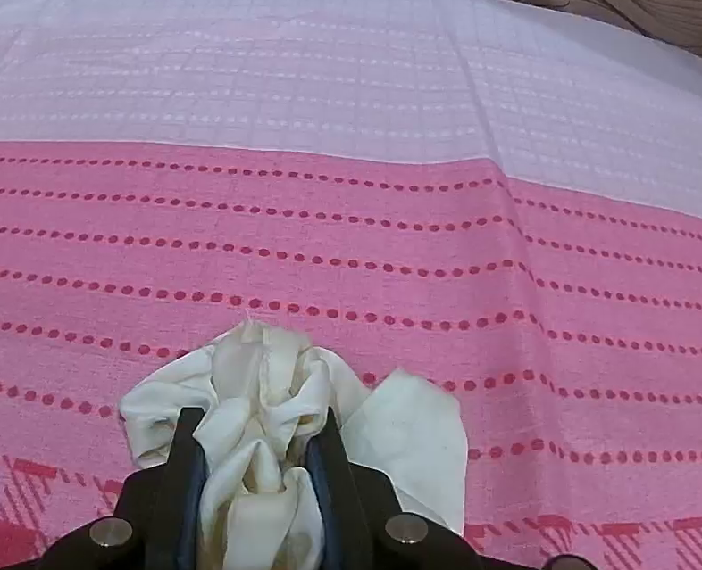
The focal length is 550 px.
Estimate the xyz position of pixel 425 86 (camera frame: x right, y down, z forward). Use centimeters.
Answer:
(3.7, -9.2, 24.7)

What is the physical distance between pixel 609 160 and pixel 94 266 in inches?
8.62

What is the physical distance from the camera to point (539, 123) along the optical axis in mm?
239

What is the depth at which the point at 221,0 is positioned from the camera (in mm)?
297

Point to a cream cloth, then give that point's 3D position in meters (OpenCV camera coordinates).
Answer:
(283, 440), at (-0.013, 0.031, 0.105)

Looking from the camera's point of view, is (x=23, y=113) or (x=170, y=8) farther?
(x=170, y=8)

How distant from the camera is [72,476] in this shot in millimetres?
115

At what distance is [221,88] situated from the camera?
0.230m

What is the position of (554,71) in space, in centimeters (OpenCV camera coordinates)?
(11.8, -11.8, 27.9)

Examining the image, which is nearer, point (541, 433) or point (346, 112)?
point (541, 433)

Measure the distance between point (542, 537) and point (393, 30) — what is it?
0.262m

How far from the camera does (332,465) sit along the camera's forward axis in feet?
0.313

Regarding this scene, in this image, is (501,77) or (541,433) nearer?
(541,433)

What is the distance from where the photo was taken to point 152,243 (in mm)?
167

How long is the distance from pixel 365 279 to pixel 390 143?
0.073 metres

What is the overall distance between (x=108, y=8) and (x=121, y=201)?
0.192m

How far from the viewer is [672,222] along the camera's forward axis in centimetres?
20.7

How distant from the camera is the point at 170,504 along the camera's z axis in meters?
0.081
